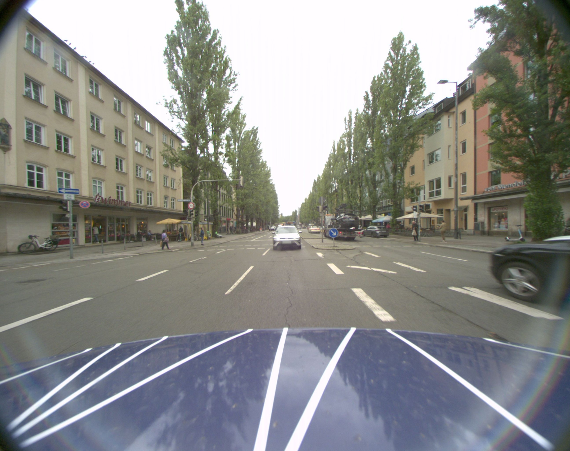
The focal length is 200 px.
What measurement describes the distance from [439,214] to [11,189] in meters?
42.1

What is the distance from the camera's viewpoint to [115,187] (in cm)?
2022

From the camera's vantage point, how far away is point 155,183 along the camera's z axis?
26.4 metres

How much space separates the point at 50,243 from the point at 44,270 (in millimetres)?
8463

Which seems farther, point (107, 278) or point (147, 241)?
point (147, 241)

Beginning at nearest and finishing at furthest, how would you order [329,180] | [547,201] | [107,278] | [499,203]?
[107,278] → [547,201] → [499,203] → [329,180]

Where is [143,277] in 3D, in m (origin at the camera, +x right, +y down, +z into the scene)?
(-5.08, 1.76, 7.10)

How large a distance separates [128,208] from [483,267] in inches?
1039

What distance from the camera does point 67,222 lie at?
15652 millimetres

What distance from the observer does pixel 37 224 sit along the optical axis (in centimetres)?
1380

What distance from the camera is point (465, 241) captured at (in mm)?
16620

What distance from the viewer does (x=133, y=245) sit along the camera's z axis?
1921 cm

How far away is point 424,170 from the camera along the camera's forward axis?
3086 centimetres

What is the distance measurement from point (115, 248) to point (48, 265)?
22.3 ft

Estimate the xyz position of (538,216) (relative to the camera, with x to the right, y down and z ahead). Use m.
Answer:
(15.13, -0.65, 12.03)

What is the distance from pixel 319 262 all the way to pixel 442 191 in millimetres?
25926

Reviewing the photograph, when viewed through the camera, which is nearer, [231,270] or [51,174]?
[231,270]

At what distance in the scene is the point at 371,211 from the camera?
3632cm

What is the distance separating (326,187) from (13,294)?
6856 centimetres

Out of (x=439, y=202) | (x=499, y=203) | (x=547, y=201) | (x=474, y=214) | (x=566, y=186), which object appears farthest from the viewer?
(x=439, y=202)

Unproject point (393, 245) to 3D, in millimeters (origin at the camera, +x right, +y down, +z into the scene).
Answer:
(8058, 1334, 15043)

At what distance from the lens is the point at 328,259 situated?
920cm
